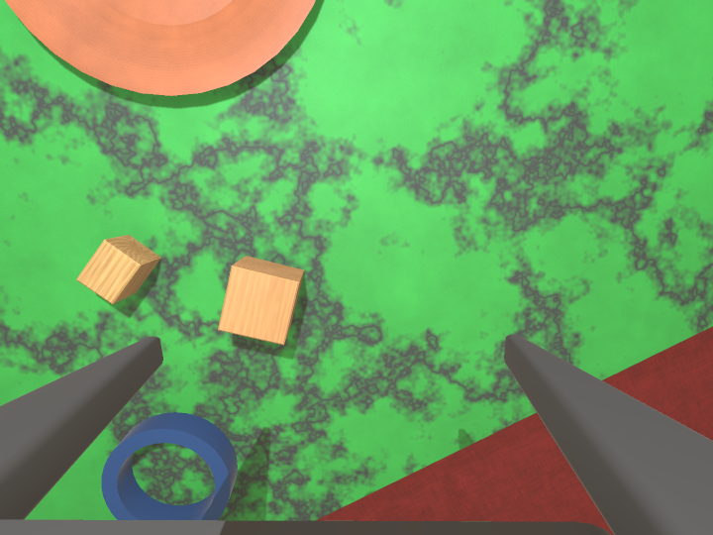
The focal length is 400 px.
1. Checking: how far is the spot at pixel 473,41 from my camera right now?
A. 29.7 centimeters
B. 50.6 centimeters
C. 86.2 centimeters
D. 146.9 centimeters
A
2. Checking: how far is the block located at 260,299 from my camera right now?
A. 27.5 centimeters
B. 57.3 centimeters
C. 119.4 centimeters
A
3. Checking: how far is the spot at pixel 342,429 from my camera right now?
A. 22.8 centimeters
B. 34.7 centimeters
B
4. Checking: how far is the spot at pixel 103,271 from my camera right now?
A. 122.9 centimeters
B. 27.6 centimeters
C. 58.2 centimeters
B
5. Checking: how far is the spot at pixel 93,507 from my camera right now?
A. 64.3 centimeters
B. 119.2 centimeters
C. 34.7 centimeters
C
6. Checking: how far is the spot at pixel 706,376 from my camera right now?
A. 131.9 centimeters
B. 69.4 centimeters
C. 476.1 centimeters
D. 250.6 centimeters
A
